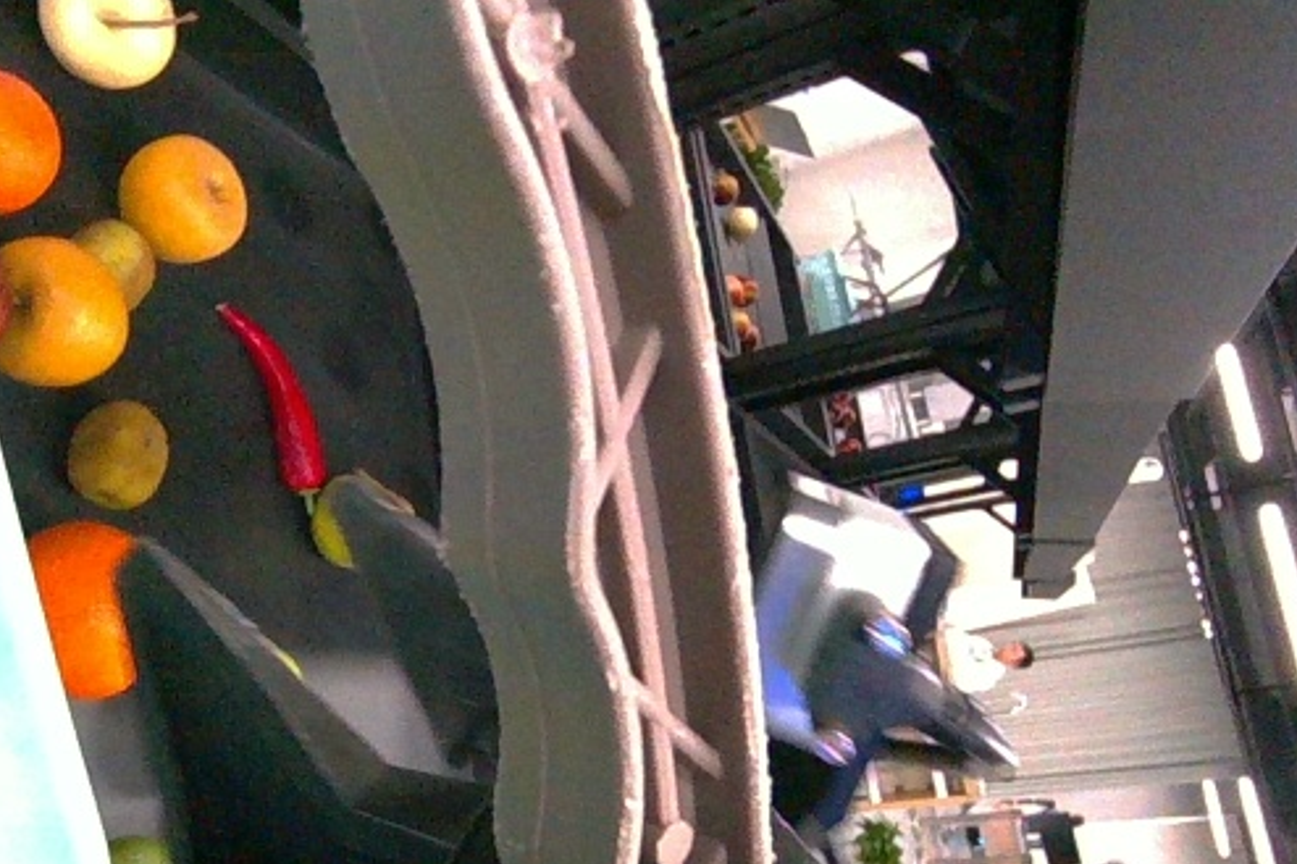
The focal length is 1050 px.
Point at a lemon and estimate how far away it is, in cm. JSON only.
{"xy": [116, 450], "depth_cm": 60.1}
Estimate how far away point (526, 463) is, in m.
0.06
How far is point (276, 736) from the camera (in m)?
0.14
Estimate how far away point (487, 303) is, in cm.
6.2
